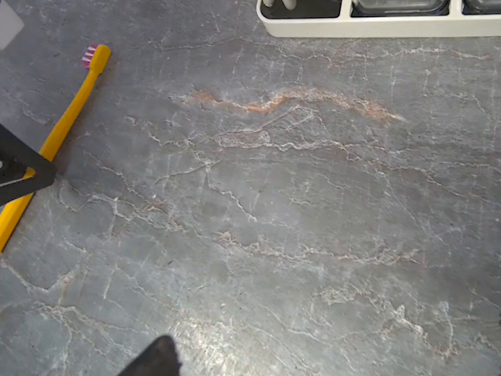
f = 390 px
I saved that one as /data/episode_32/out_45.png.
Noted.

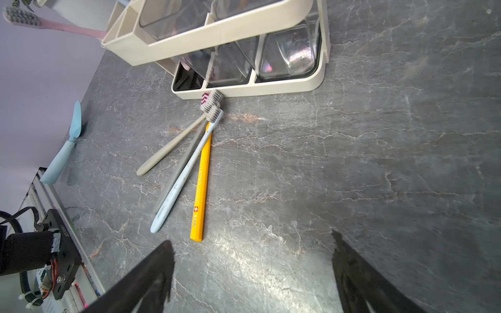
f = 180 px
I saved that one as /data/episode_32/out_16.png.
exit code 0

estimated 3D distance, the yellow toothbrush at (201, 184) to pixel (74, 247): 31.6 cm
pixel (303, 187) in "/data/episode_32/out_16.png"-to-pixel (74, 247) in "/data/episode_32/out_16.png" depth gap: 15.4 cm
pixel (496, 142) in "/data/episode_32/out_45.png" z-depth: 21.7 cm
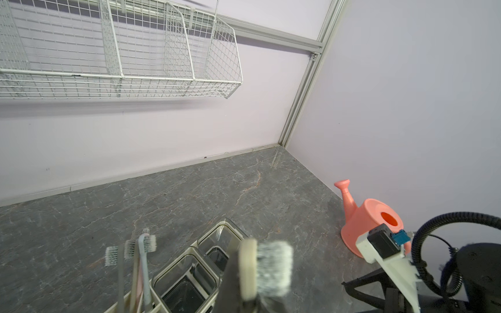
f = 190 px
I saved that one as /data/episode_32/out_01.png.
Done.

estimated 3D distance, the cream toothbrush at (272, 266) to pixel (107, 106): 50.4 cm
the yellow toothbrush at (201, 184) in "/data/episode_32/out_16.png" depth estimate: 21.9 cm
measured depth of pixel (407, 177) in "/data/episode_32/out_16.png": 13.9 cm
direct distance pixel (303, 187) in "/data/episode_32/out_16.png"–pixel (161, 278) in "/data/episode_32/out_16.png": 13.0 cm
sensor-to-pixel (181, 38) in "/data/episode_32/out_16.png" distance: 15.9 cm
